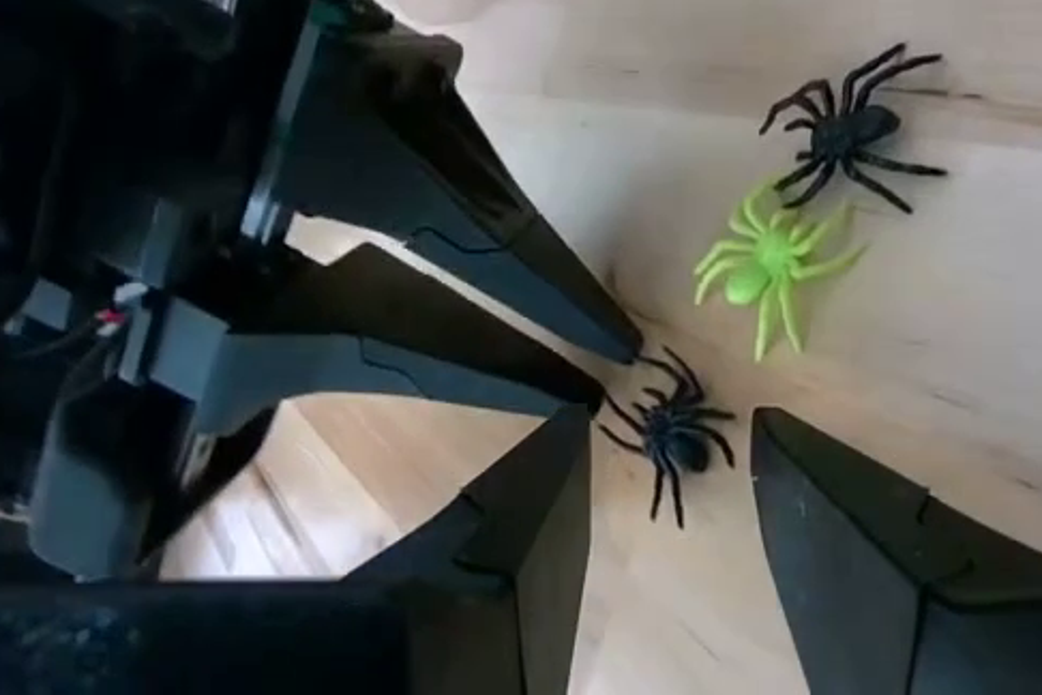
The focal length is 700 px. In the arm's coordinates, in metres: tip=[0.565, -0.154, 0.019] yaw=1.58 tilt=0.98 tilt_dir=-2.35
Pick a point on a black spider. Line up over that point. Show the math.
Black spider: pixel (672, 434)
Spot straight below the gripper: (748, 444)
Gap right in the picture ≈ -0.016 m
Gap up in the picture ≈ 0.003 m
Picture right, in the arm's axes = (cos(yaw), sin(yaw)) = (cos(1.58), sin(1.58)) = (-0.009, 1.000)
Picture up, in the arm's axes = (-sin(yaw), cos(yaw)) = (-1.000, -0.009)
Move = gap right × picture right + gap up × picture up = -0.016 × (-0.009, 1.000) + 0.003 × (-1.000, -0.009) = (-0.003, -0.016) m
New position = tip + move = (0.565, -0.154) + (-0.003, -0.016) = (0.562, -0.170) m
Length of the move = √((-0.003)² + (-0.016)²) = 0.016 m
Lined up before moving (within 0.02 m)? 0.016 < 0.02, so yes
